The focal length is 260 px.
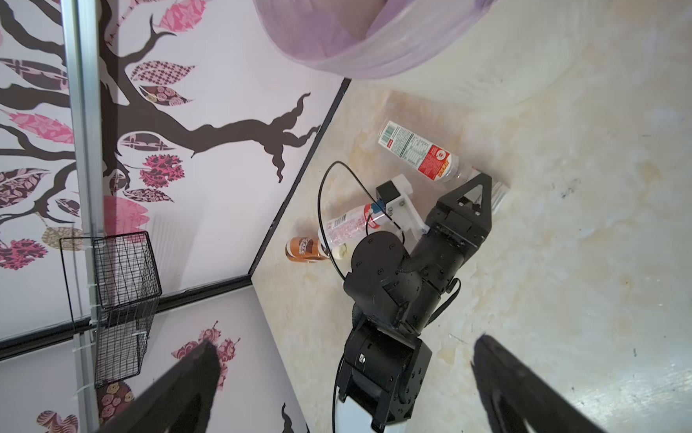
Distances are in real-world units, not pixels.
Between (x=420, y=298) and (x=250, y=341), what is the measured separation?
0.789 metres

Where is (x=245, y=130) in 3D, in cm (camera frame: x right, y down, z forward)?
(-22.2, -17.9, 57.3)

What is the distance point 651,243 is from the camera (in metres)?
0.280

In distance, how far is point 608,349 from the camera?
0.314 m

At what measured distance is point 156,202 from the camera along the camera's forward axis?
584 mm

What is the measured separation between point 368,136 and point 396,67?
1.173ft

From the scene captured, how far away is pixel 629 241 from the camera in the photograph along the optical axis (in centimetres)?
29.0

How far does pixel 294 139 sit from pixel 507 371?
2.128 ft

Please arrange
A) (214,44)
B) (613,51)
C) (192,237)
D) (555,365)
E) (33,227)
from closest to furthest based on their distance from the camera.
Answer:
1. (613,51)
2. (555,365)
3. (214,44)
4. (33,227)
5. (192,237)

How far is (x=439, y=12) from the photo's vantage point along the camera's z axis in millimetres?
132

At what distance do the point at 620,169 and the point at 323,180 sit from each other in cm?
49.0

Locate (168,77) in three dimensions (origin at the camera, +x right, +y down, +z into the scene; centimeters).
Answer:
(-29.3, -21.6, 42.4)

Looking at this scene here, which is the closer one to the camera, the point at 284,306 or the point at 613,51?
the point at 613,51

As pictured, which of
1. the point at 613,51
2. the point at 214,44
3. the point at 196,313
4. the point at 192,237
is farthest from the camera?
the point at 196,313

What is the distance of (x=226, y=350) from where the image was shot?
0.857m

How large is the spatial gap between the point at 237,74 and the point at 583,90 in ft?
1.723

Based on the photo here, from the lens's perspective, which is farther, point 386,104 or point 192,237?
point 192,237

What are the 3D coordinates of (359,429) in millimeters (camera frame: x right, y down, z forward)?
(13, 194, 269)

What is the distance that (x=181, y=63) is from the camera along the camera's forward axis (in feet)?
1.372

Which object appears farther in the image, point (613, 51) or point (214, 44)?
point (214, 44)

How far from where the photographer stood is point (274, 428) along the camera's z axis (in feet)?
2.623

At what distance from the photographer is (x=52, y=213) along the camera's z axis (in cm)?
47.7

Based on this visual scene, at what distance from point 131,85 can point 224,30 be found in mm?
167
